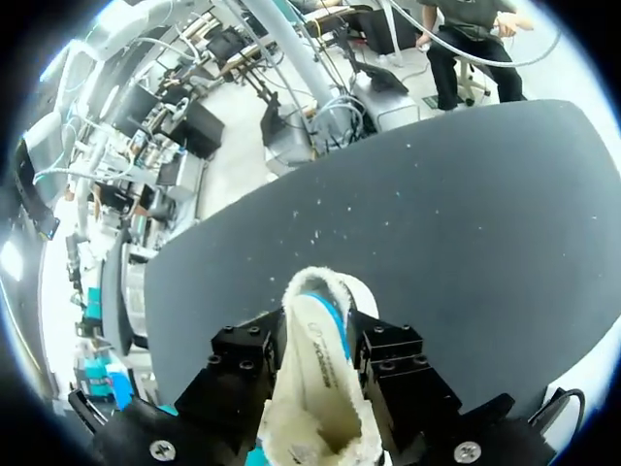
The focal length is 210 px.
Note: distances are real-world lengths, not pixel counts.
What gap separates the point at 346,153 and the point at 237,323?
259 millimetres

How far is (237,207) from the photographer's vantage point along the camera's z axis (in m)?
0.297

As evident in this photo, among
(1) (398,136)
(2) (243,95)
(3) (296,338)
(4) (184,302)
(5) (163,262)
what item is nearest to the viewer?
(3) (296,338)

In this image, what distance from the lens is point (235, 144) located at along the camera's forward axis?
5.566 ft

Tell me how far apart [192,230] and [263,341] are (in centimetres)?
35.1

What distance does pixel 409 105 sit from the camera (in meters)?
0.692

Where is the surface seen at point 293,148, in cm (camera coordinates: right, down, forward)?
(-10.7, -42.5, 89.2)

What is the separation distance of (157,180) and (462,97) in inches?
95.90

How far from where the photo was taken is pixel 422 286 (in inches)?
6.53

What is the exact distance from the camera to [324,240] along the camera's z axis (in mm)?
219

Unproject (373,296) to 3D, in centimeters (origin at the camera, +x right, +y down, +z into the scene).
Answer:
(5.3, 5.4, 18.3)

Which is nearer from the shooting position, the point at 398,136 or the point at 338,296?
the point at 338,296

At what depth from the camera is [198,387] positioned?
0.161ft

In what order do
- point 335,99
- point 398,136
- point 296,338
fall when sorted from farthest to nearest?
point 335,99
point 398,136
point 296,338

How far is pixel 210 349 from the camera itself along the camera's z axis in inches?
10.03

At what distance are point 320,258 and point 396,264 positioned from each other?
0.257ft

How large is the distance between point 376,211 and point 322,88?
85.8 centimetres

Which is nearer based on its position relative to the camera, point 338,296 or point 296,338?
point 296,338

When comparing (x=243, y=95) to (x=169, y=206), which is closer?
(x=169, y=206)

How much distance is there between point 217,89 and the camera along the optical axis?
274.0 cm

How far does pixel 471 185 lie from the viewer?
0.162m

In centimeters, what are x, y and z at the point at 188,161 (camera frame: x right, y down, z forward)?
(-123.2, -74.6, 160.1)

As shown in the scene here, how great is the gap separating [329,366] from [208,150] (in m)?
2.286
